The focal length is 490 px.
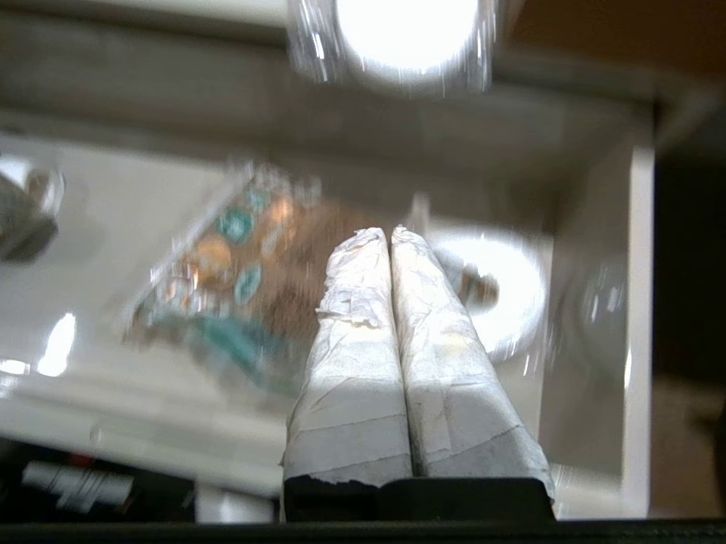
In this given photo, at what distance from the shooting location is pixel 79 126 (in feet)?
1.642

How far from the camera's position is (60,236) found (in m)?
0.473

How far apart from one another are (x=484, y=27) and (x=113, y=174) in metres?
0.386

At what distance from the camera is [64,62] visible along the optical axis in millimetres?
422

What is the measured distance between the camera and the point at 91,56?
0.407 m

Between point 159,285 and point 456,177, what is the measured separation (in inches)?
11.30

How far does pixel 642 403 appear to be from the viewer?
0.944 ft

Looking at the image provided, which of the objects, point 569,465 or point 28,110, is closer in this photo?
point 569,465

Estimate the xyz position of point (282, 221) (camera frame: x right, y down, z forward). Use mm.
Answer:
(-66, -41, 396)

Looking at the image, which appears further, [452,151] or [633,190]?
[452,151]

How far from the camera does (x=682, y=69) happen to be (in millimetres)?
293

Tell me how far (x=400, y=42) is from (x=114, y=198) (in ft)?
1.136

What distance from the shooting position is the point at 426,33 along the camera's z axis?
0.272 meters

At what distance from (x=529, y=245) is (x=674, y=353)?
1.845 ft

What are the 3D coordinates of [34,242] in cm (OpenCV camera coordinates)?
(-32.8, -2.9, 47.1)

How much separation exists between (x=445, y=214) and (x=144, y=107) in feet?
1.011

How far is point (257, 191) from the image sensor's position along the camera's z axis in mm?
412

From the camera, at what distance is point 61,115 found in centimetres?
50.2

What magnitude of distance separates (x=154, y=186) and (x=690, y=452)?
0.889 meters

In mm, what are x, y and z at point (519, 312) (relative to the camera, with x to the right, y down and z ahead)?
(127, 33, 404)
